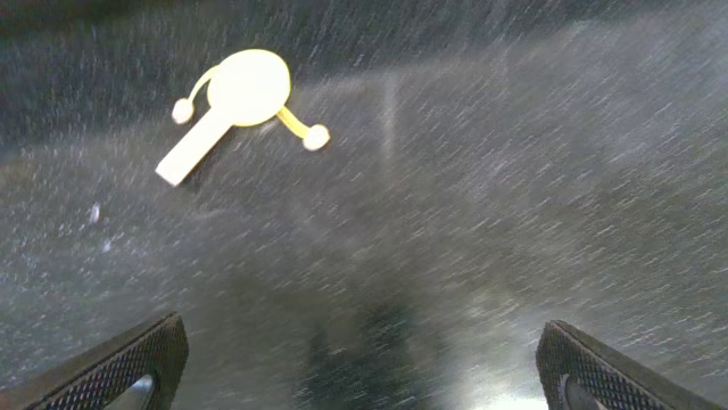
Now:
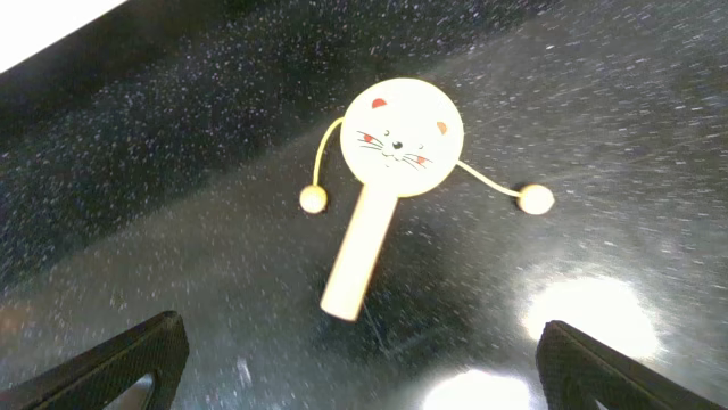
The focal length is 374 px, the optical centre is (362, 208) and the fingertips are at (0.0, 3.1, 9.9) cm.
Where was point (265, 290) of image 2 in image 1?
[132, 162]
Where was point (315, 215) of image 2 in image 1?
[180, 125]
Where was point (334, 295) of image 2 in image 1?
[167, 160]
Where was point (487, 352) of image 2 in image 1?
[261, 227]
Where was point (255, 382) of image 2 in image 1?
[100, 220]
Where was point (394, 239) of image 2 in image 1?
[224, 152]
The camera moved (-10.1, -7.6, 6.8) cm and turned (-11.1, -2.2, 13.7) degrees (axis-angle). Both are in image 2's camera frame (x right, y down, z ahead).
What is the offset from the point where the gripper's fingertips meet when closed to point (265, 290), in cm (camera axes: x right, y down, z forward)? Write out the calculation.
In image 1: (132, 162)
Lens distortion: small
Without the rotation = (132, 162) rotated by (11.1, 2.2, -13.7) degrees = (132, 144)
Disparity in y = 144 − 290 = -146 px
Pixels from centre = 144 − 208 = -64 px
Depth = (focal length × move down − pixels from centre × move ahead) ÷ disparity = (374 × (-7.6) − (-64) × 6.8) ÷ (-146) = (-2842.4 − (-435.2)) ÷ (-146) = -2407.2 ÷ (-146) = 16.5 cm
Right of the camera = (x − centre x) × depth ÷ focal length = (265 − 362) × 16.5 ÷ 374 = -4.3 cm
Down from the camera = (y − centre y) × depth ÷ focal length = (290 − 208) × 16.5 ÷ 374 = 3.6 cm
From the fingertips = (right, down, depth) − fingertips = (-4.3, 3.6, 16.5) − (0.0, 3.1, 9.9) = (-4.3, 0.5, 6.6) cm
Is that point where the fingertips would close? no
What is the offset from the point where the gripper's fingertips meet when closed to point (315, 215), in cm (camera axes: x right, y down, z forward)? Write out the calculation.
In image 1: (180, 125)
Lens distortion: small
Without the rotation = (180, 125) rotated by (11.1, 2.2, -13.7) degrees = (165, 95)
Disparity in x = 165 − 315 = -150 px
Pixels from centre = 165 − 362 = -197 px
Depth = (focal length × move right − pixels from centre × move ahead) ÷ disparity = (374 × (-10.1) − (-197) × 6.8) ÷ (-150) = (-3777.4 − (-1339.6)) ÷ (-150) = -2437.8 ÷ (-150) = 16.3 cm
Right of the camera = (x − centre x) × depth ÷ focal length = (315 − 362) × 16.3 ÷ 374 = -2.0 cm
Down from the camera = (y − centre y) × depth ÷ focal length = (215 − 208) × 16.3 ÷ 374 = 0.3 cm
From the fingertips = (right, down, depth) − fingertips = (-2.0, 0.3, 16.3) − (0.0, 3.1, 9.9) = (-2.0, -2.8, 6.4) cm
Is that point where the fingertips would close? no
